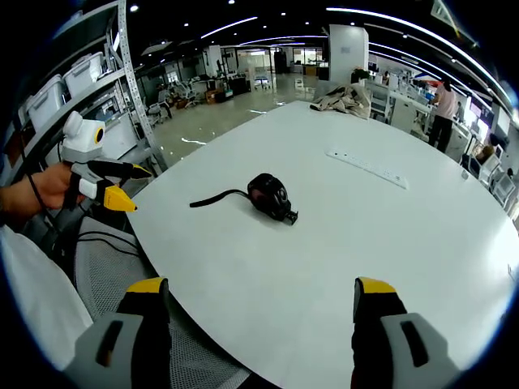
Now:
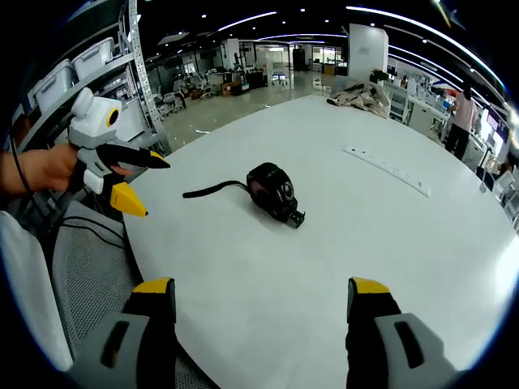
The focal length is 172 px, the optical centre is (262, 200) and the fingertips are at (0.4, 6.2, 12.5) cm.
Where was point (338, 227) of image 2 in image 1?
[327, 223]
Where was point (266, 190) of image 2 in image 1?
[265, 195]
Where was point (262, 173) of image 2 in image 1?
[261, 182]
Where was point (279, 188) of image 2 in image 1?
[276, 193]
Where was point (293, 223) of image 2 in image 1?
[289, 221]
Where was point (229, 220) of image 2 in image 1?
[235, 223]
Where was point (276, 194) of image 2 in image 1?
[274, 199]
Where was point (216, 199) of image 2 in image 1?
[220, 206]
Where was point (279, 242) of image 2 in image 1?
[277, 241]
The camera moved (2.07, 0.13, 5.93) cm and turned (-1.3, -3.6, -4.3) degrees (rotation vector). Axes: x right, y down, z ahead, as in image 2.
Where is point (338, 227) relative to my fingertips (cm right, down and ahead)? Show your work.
In image 1: (327, 223)
Lens distortion: small
Corrected for the turn = (327, 223) rotated by (1.3, 3.6, 4.3) degrees = (338, 225)
Shift in y = 225 - 227 = -2 px, too small to triangulate
Depth ≈ 28.1 cm
Right of the camera ≈ 13.5 cm
Down from the camera ≈ 4.8 cm
Offset = (right, down, depth) - fingertips = (13.5, 4.8, 28.1) - (0.4, 6.2, 12.5) = (13.1, -1.4, 15.6) cm
Between the fingers? no
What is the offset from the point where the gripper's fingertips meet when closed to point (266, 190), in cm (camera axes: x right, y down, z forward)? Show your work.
In image 1: (265, 195)
Lens distortion: small
Corrected for the turn = (265, 195) rotated by (1.3, 3.6, 4.3) degrees = (276, 192)
Shift in x = 276 - 266 = 10 px
Pixels from centre = 276 - 262 = 14 px
Depth = (focal length × move right - pixels from centre × move ahead) / shift = (172 × 2.07 - 14 × 5.93) / 10 = (356.04 - 83.02) / 10 = 273.02 / 10 = 27.3 cm
Right of the camera = (x - centre x) × depth / focal length = (266 - 262) × 27.3 / 172 = 0.6 cm
Down from the camera = (y - centre y) × depth / focal length = (190 - 200) × 27.3 / 172 = -1.6 cm
Offset = (right, down, depth) - fingertips = (0.6, -1.6, 27.3) - (0.4, 6.2, 12.5) = (0.2, -7.8, 14.8) cm
Between the fingers? no
